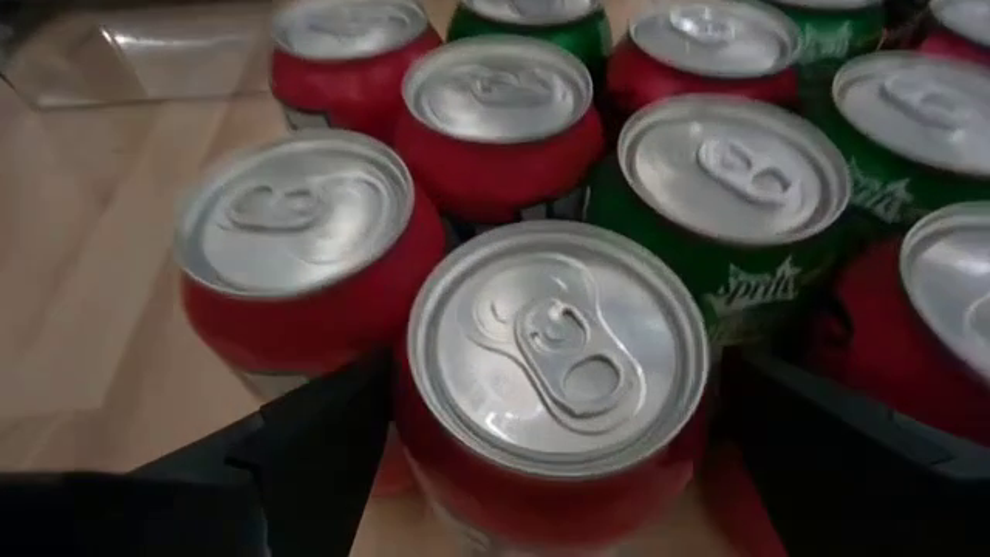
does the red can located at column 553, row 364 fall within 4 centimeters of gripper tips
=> yes
